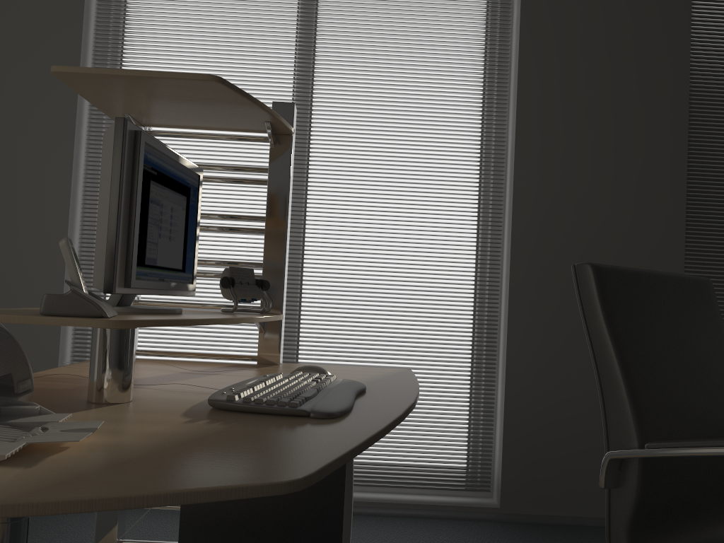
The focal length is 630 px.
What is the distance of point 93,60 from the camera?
299cm

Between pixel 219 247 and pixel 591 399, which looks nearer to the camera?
pixel 591 399

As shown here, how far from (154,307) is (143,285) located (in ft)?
0.66

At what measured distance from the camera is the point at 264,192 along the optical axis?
9.53 feet

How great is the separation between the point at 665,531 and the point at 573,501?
172cm

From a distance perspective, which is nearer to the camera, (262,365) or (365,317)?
(262,365)

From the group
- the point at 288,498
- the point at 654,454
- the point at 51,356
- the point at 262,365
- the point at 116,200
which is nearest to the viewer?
the point at 654,454

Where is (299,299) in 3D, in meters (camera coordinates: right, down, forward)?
(-0.30, 0.13, 3.01)

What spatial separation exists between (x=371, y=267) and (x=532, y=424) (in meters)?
1.03

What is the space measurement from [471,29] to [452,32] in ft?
0.30

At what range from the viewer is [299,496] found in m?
1.71

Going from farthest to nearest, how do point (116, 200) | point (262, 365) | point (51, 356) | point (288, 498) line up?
point (51, 356) → point (262, 365) → point (288, 498) → point (116, 200)

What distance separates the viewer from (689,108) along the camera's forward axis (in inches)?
117

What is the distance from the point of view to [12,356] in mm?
990

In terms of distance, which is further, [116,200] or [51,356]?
[51,356]

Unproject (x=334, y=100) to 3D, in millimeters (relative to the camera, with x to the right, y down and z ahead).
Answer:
(-129, -811, 2964)

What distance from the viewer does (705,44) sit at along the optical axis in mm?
2985

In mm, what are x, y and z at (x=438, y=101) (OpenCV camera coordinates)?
(360, -806, 2972)

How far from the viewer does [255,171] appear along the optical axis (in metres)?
2.01

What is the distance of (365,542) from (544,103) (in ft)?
6.75

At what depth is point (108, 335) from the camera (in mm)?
1158

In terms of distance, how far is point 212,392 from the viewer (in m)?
1.35

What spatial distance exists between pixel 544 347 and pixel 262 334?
56.8 inches
